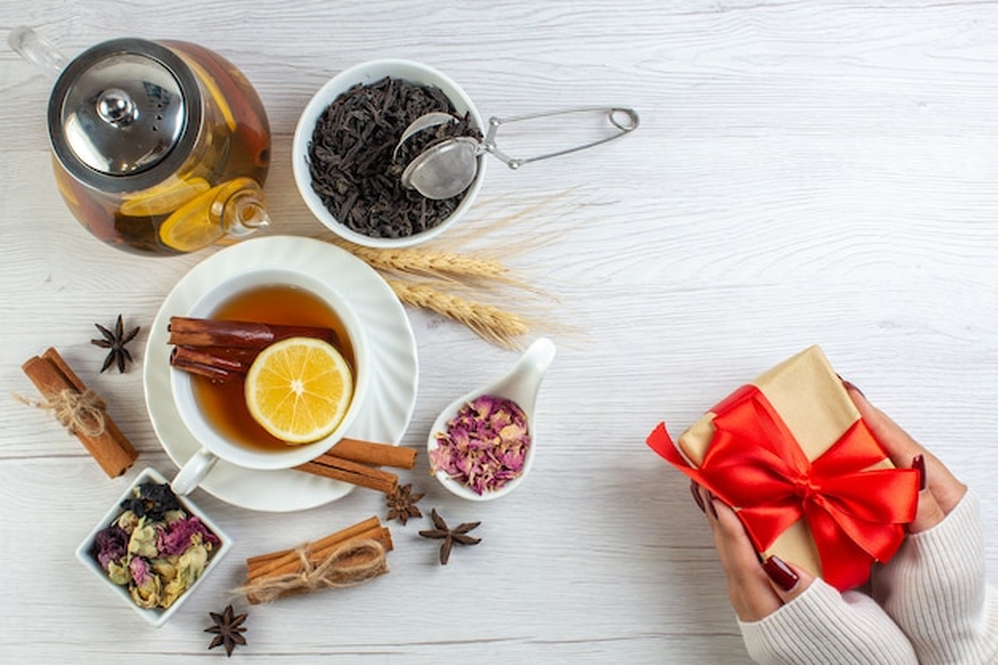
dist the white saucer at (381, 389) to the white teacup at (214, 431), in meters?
0.096 m.
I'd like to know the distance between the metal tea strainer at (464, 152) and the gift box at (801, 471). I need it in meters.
0.247 m.
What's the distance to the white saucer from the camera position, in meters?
0.662 m.
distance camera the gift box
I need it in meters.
0.645 m.
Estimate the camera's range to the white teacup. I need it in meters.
0.612 m.
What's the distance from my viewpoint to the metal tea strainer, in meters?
0.644 m.
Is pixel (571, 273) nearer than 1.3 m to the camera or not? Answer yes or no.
Yes.
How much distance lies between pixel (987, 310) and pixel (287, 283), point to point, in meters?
0.408 m.
